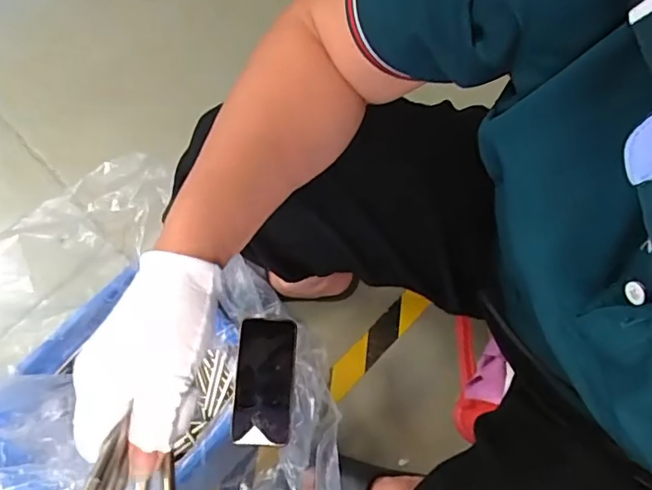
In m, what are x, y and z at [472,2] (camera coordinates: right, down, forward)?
(0.068, -0.112, 0.248)

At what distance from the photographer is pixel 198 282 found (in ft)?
0.973

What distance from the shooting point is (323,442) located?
0.698 metres

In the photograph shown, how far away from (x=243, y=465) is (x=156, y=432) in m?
0.520

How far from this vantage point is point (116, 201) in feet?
2.411

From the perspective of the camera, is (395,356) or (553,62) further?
(395,356)

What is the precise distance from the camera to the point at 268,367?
2.323 feet

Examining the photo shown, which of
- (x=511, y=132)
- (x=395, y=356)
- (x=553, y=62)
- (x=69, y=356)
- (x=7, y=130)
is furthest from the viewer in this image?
(x=7, y=130)

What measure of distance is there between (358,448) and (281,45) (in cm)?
61.0

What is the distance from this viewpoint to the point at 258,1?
127.6 centimetres

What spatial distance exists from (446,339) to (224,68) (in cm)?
86.5

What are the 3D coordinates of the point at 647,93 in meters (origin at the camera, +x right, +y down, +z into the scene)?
(0.123, -0.058, 0.206)

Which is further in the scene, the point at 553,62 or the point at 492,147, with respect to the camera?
the point at 492,147

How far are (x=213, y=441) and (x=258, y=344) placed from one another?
0.138 metres

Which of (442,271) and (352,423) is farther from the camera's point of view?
(352,423)

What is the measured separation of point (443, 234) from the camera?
0.500 m

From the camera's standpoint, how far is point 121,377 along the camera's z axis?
0.288 meters

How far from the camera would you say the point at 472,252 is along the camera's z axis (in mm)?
514

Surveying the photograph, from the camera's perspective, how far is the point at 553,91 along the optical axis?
235 millimetres

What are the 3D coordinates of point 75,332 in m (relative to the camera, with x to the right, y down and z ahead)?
(-0.340, 0.119, 0.728)

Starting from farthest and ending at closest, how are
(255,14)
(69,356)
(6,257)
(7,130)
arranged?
(255,14)
(7,130)
(69,356)
(6,257)

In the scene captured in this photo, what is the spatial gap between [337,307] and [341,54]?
20.60 inches

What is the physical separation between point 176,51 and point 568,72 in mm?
1171
